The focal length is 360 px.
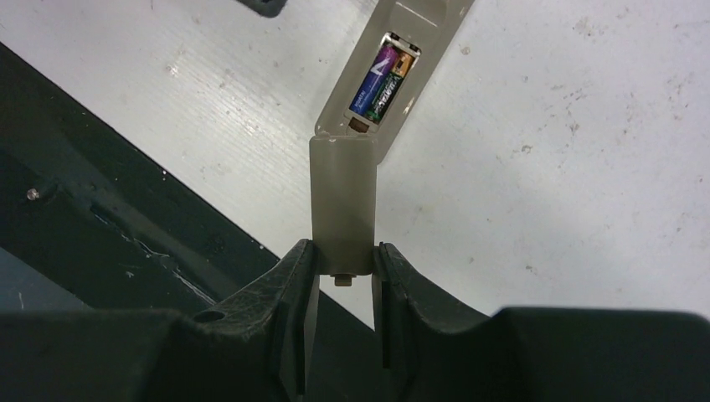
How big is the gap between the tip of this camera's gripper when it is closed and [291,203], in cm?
12.1

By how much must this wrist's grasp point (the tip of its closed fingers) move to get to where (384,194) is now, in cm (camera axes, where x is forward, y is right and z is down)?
(10.9, 2.6, -2.2)

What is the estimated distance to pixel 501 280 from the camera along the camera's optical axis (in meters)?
0.275

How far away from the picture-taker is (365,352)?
0.966ft

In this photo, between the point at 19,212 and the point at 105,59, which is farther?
the point at 19,212

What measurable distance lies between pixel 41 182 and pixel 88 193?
0.034 m

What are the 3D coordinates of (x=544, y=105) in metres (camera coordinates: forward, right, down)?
(0.239, 0.128, -0.063)

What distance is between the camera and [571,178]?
0.829 ft

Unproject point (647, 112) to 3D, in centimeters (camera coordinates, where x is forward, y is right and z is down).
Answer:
(23.9, 19.7, -5.9)

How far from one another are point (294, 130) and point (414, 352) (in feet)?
0.687

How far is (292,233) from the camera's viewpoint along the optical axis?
0.881 feet

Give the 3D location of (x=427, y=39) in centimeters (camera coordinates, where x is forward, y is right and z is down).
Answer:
(21.1, 4.4, -9.3)

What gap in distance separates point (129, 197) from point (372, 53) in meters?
0.200

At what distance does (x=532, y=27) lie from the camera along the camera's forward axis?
0.227 m

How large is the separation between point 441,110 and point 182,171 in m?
0.185

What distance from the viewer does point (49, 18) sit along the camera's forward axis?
0.761ft

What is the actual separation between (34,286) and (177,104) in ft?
0.627

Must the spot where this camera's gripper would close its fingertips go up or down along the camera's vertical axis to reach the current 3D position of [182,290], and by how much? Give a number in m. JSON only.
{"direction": "down", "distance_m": 0.051}

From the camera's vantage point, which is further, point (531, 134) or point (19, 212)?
point (19, 212)

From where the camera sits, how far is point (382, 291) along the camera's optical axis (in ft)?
0.335

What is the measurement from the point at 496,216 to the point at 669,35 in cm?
15.4

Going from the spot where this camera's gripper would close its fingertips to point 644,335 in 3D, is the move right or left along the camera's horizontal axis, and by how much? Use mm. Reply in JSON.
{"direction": "right", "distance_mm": 29}

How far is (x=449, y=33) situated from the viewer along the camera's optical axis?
0.213 meters

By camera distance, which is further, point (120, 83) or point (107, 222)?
point (107, 222)

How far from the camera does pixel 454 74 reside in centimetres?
23.6
